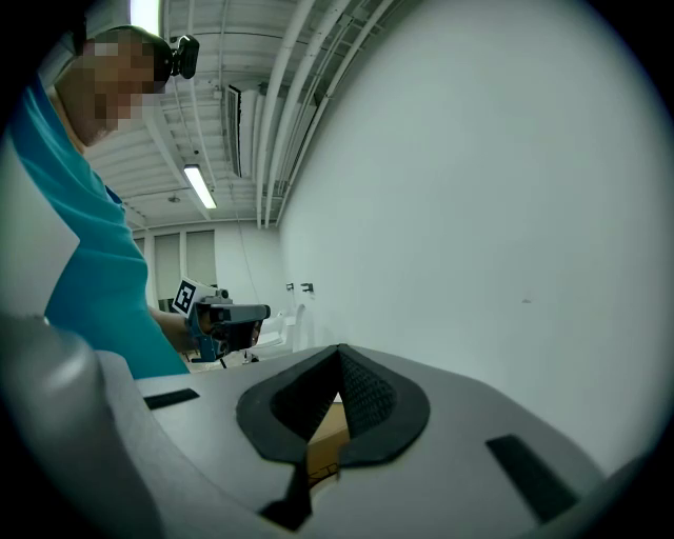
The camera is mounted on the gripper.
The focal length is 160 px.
In this picture, how far from the camera is the long fluorescent tube near 198,186 in meters?

roughly 1.64m

Which has the larger distance to the camera, the spot at 457,306 or the spot at 201,238?

the spot at 201,238

Give me the depth of the spot at 214,256. [meters]

roughly 3.13m

Distance of the spot at 296,215 from the lens in meters?

roughly 2.09m

